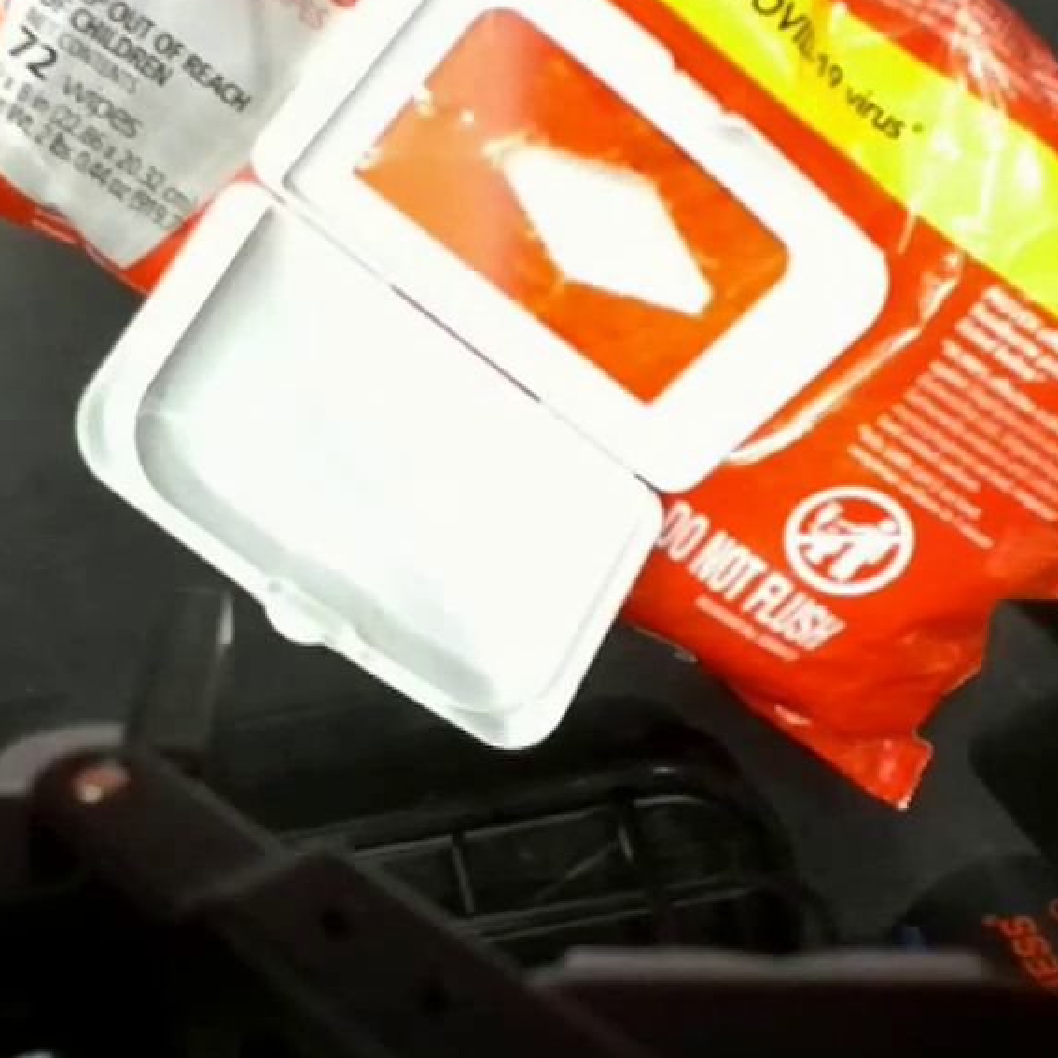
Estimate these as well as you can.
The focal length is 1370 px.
1. I'd like to know the width of the white lid at pixel 349,422. Answer in cm. Use a full sentence.
The white lid at pixel 349,422 is roughly 11.9cm across.
2. what depth is the white lid at pixel 349,422 at
Answer in cm. Use a full sentence.
The distance from the camera to the white lid at pixel 349,422 comes out to 25.5cm.
3. Can you tell how far the white wipe at pixel 599,211 is from the camera? Answer in cm. Use a full sentence.
The camera is separated from the white wipe at pixel 599,211 by 25.3cm.
